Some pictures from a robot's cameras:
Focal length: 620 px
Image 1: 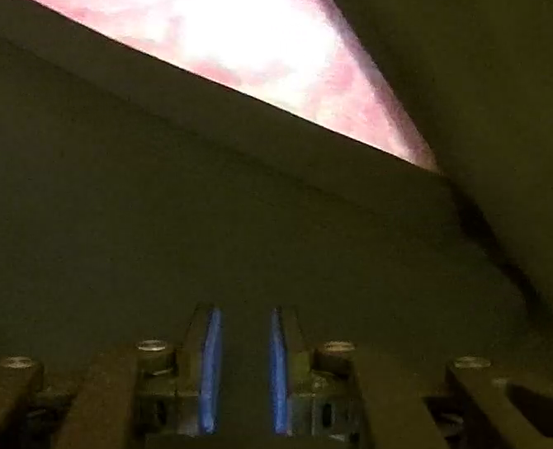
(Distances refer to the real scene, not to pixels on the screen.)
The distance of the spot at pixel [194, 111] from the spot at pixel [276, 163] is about 0.037 metres.
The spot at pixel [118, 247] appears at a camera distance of 0.214 metres.
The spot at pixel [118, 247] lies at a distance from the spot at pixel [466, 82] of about 0.177 metres.
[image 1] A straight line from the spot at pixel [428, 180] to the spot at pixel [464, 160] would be 0.022 metres long.
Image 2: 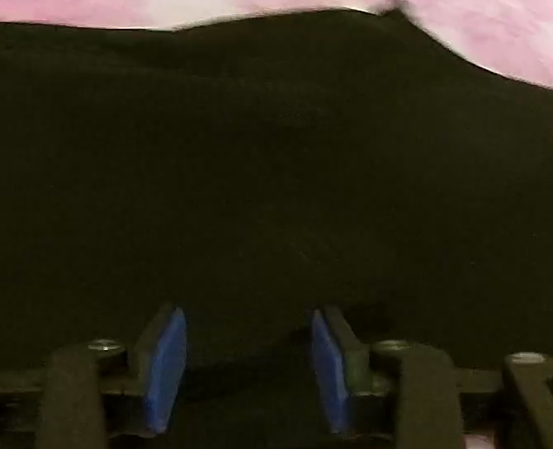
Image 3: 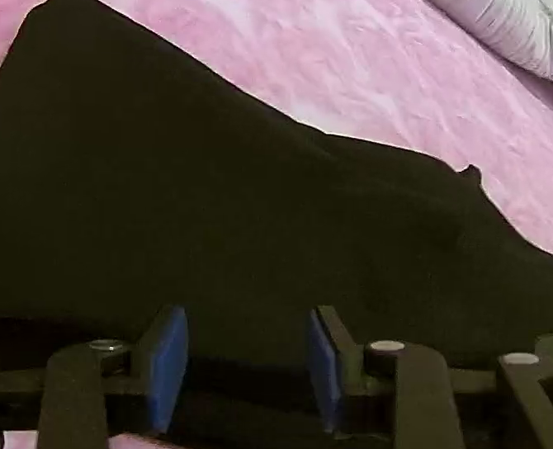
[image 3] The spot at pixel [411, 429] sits 0.077 metres from the camera.
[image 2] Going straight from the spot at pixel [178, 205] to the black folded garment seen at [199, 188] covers 0.013 metres.
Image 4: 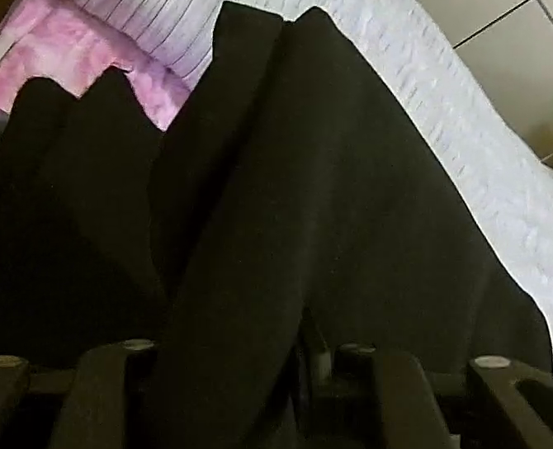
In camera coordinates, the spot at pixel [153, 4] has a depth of 0.585 metres.
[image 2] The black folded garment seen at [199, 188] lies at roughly 0.269 metres from the camera.
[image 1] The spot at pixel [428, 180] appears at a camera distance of 0.267 metres.
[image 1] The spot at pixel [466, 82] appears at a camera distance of 0.281 metres.
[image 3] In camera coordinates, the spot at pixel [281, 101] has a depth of 0.401 metres.
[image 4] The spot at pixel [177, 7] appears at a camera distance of 0.596 metres.
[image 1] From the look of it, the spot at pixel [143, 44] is 0.235 metres from the camera.
